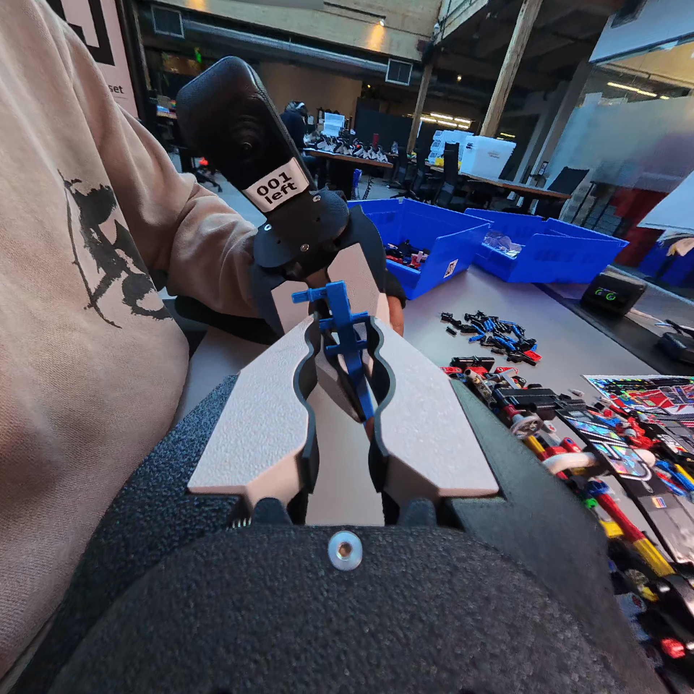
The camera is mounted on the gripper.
Find out if the point at (x=127, y=30) is farther than 0.4m from the camera
(Y/N)
Answer:
Y
distance from camera to the point at (x=623, y=113)? Answer in a sentence.
Answer:
The camera depth at the point at (x=623, y=113) is 3.931m.
Find the distance between the point at (x=50, y=480) and the camera. Answer in a sentence.
Answer:
Measured from the camera, the point at (x=50, y=480) is 0.142m away.
Hey, which is nearer the camera, the point at (x=455, y=245) or the point at (x=29, y=129)? Answer in a sentence.
Answer:
Checking the point at (x=455, y=245) against the point at (x=29, y=129), the one with less depth is the point at (x=29, y=129).
Guess how far the point at (x=193, y=137) is from the lens. Answer in a sentence.
Answer:
Along the camera's viewing axis, the point at (x=193, y=137) is 0.142m out.
From this vantage point, how far off is the point at (x=205, y=294)? Answer in a sentence.
Answer:
The estimated depth of the point at (x=205, y=294) from the camera is 0.333m.
